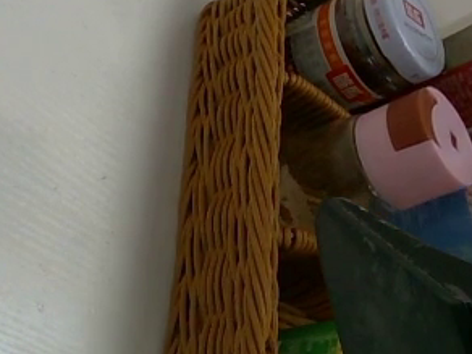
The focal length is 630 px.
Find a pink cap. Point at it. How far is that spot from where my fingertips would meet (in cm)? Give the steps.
Where the fingertips would meet: at (129, 213), depth ≈ 14.9 cm
Pink cap: at (414, 146), depth ≈ 26.1 cm
Forward = object depth - fingertip depth = 26.1 - 14.9 = 11.2 cm
Right of the fingertips ≈ 11.5 cm
Down from the fingertips ≈ -1.5 cm
Straight-line distance = √(forward² + right² + down²) = √(11.2² + 11.5² + (-1.5)²) = 16.1 cm
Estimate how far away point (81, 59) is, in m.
0.307
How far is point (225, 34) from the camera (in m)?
0.347
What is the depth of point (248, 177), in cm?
27.3
